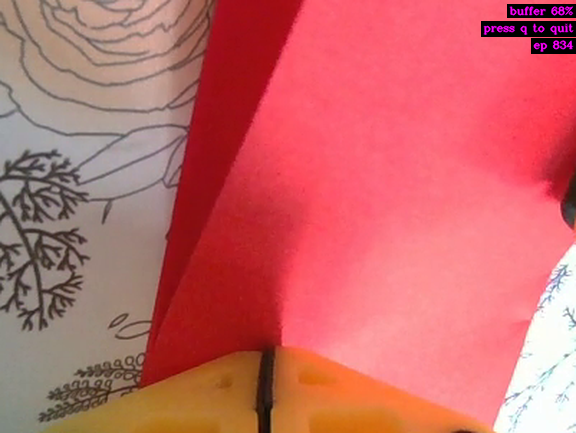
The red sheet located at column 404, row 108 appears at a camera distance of 0.078 meters.
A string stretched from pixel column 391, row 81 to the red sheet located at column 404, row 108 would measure 0.005 meters.
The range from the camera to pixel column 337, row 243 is 0.086 meters.
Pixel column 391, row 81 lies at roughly 0.075 meters from the camera.
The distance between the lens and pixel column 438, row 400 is 0.128 meters.
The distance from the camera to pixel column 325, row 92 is 0.071 meters.
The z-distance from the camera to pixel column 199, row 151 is 0.070 meters.
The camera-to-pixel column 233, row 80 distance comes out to 0.066 meters.
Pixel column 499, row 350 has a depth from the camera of 0.132 meters.
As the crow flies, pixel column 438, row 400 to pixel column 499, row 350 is 0.018 meters.
